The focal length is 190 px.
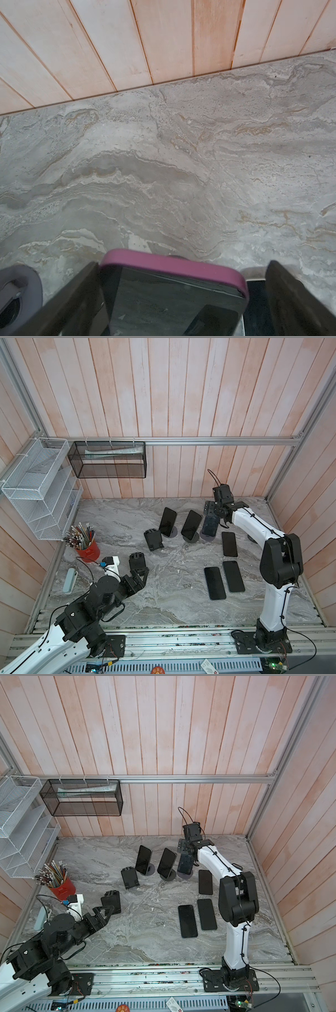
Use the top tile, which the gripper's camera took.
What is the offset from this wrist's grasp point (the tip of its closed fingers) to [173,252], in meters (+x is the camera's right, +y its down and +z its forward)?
(0.001, 0.048, 0.135)

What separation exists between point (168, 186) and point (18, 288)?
203mm

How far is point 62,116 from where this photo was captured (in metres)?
0.307

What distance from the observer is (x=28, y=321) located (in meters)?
0.067

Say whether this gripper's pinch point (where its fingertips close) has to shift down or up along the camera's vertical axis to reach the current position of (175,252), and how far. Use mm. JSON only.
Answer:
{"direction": "down", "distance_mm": 47}

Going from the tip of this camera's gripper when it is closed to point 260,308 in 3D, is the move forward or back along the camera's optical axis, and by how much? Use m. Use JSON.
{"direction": "forward", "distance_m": 0.101}

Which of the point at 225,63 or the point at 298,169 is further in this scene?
the point at 225,63

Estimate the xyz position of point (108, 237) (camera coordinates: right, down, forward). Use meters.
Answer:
(-0.074, 0.082, 0.246)

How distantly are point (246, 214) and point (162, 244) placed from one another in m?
0.110

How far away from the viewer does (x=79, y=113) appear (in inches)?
11.99

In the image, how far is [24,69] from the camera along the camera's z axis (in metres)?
0.279

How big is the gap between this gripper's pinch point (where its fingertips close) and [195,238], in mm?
142

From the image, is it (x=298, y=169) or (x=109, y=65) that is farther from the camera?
(x=109, y=65)

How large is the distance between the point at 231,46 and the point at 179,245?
0.279m

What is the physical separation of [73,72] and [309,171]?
359mm

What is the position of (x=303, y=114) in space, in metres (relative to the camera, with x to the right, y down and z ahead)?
(0.195, -0.072, 0.254)

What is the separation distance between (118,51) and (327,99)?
308mm

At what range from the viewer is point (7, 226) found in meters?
0.270

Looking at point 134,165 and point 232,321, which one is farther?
point 134,165

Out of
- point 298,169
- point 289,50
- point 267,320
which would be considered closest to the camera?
point 267,320

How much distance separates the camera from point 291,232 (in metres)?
0.217

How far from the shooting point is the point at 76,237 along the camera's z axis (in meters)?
0.252

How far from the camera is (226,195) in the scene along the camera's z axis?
0.239m

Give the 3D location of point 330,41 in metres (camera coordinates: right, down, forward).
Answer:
(0.269, -0.195, 0.286)

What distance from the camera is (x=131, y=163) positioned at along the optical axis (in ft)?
0.886

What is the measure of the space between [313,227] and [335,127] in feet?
0.451

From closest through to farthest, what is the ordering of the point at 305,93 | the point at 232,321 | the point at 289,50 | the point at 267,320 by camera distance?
the point at 232,321 < the point at 267,320 < the point at 305,93 < the point at 289,50
